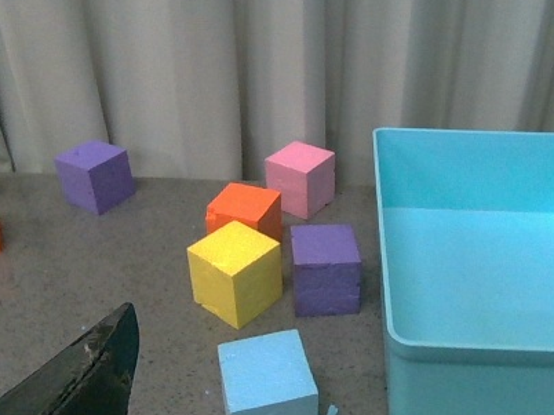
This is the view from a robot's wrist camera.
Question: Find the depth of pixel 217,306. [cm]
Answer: Somewhere near 49.4 centimetres.

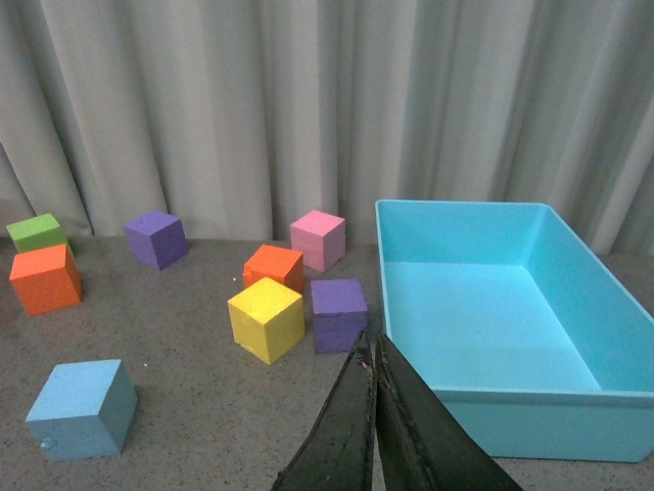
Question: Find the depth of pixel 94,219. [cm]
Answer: Somewhere near 68.8 centimetres.

